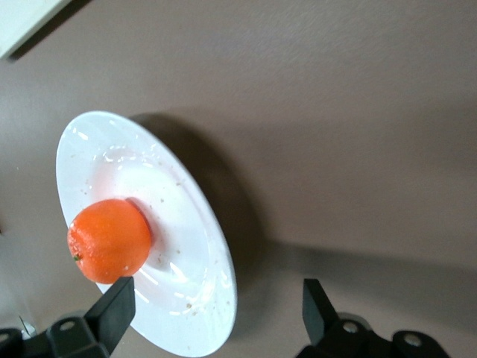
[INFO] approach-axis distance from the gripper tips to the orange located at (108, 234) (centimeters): 8.6
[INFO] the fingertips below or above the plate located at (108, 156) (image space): below
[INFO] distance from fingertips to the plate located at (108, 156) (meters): 0.167
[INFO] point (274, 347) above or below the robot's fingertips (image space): below
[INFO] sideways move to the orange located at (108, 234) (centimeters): left: 10.2
